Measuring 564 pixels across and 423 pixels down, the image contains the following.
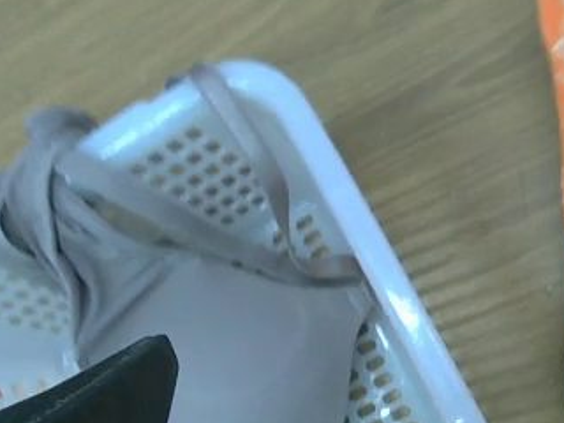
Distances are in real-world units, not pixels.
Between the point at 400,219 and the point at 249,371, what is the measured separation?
0.111 meters

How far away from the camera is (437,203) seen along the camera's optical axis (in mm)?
354

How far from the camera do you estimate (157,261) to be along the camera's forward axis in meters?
0.339

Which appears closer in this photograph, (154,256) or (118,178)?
(118,178)

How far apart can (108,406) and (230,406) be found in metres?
0.220

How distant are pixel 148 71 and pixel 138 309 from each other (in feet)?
0.555

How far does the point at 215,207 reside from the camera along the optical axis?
348 millimetres

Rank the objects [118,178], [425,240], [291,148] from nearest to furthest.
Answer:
[291,148] < [118,178] < [425,240]

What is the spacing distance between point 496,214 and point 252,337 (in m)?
0.135

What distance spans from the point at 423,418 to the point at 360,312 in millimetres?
64

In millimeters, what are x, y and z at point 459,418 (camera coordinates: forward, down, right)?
(237, 74, 63)

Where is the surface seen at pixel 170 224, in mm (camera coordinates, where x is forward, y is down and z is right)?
(327, 7, -50)

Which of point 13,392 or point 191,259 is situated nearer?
point 191,259

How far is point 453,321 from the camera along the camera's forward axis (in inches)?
13.55

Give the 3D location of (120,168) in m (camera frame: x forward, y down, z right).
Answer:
(0.309, -0.018, -0.067)

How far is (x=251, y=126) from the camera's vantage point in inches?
11.47

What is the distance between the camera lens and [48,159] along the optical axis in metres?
0.315

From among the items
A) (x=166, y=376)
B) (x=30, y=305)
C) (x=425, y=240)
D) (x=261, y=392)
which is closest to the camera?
(x=166, y=376)

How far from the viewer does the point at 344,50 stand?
0.387m

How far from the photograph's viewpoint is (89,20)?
1.546 ft

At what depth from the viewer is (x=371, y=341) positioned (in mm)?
363

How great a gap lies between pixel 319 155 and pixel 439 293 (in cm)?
12.0
